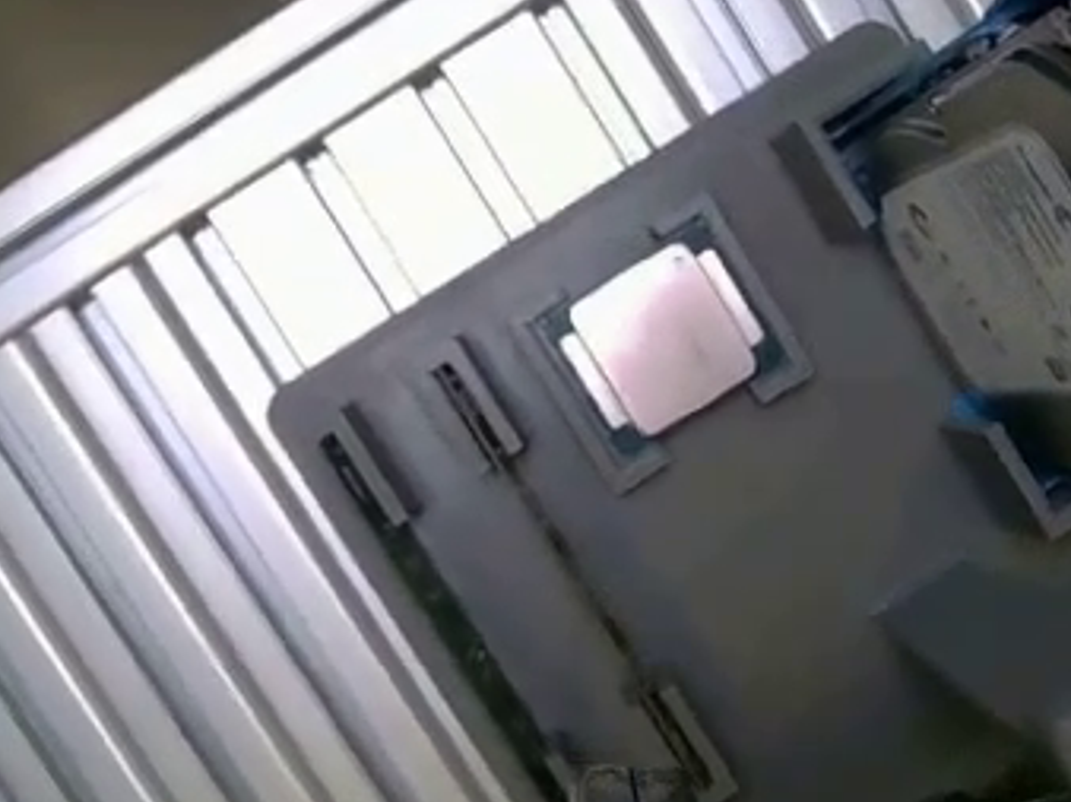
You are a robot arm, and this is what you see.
Planning a pinch grasp on the square silver processor seen at (660, 347): how wide is it?
50mm
what depth is the square silver processor seen at (660, 347) at
338mm
